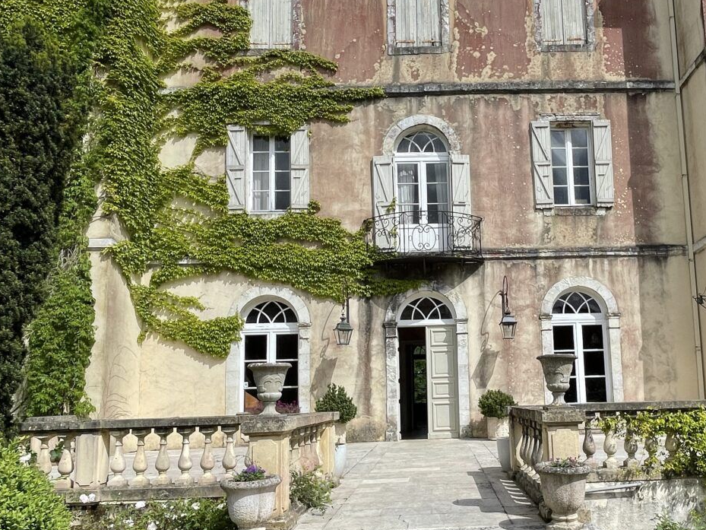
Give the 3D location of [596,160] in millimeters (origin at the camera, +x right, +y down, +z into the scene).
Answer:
(5006, -2115, 12083)

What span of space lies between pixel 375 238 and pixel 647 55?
6.85 metres

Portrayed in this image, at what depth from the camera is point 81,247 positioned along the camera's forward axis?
1138cm

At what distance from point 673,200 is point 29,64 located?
37.4 ft

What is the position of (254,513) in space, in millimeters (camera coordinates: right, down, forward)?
(-723, 1945, 4869)

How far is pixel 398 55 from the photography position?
13.2 metres

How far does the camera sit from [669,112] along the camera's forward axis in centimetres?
1202

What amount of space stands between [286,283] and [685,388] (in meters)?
7.96

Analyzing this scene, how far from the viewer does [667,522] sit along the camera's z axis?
4.77m

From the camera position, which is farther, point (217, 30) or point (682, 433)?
point (217, 30)

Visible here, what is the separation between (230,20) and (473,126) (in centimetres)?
534

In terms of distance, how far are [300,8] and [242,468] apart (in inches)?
428

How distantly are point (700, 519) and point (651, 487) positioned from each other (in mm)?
485

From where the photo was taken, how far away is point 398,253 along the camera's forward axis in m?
11.9

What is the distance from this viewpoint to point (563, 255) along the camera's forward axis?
38.4 ft

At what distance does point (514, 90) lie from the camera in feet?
41.3

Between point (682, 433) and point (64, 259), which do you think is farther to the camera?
point (64, 259)

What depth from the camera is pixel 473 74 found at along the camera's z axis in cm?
1288

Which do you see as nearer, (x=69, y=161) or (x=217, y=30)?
(x=69, y=161)

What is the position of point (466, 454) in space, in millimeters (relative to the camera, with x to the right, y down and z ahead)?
(1827, 2988, 9337)

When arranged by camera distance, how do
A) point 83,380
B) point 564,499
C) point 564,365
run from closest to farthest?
1. point 564,499
2. point 564,365
3. point 83,380

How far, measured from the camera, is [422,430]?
43.1 ft

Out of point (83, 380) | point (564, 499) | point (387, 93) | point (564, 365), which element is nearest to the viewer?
point (564, 499)
